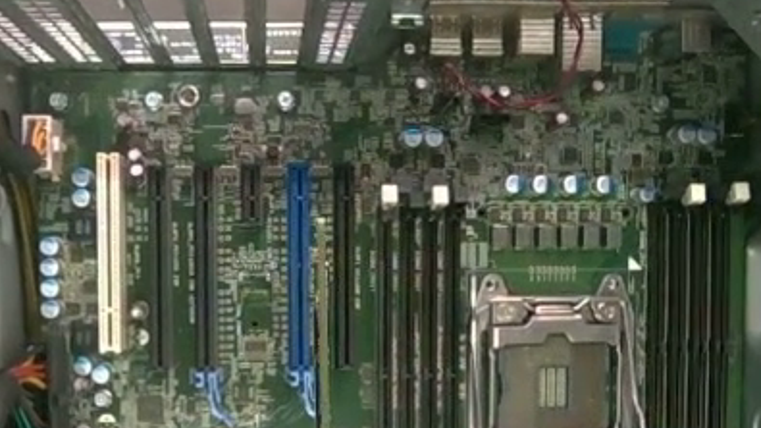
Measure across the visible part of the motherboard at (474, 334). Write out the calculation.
True size ≈ 31.3 cm
Edge pixels: (50, 330), (736, 338)
Apparent size = √((736 − 50)² + (338 − 330)²) = 686 px
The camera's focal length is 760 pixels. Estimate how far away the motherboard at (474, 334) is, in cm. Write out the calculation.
Distance = focal length × true size / apparent size = 760 × 31.3 / 686 = 34.7 cm
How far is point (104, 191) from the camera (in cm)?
32.3
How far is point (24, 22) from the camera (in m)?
0.265
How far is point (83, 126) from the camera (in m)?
0.335
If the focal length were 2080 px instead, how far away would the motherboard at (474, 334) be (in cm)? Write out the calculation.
Distance = focal length × true size / apparent size = 2080 × 31.3 / 686 = 94.9 cm
